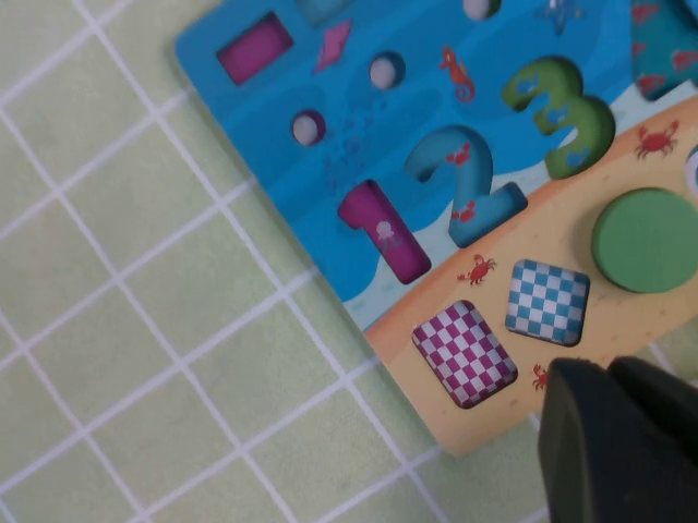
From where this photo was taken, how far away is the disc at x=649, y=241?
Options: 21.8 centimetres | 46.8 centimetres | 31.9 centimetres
21.8 centimetres
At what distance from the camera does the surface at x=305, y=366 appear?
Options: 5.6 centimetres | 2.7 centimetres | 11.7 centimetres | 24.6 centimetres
24.6 centimetres
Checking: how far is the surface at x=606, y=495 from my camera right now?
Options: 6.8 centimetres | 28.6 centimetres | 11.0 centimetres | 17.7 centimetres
6.8 centimetres
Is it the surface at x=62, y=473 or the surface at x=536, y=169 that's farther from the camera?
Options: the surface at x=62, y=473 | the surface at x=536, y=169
the surface at x=62, y=473
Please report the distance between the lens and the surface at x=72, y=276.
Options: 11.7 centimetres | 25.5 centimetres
25.5 centimetres
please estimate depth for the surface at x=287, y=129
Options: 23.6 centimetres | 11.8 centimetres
23.6 centimetres
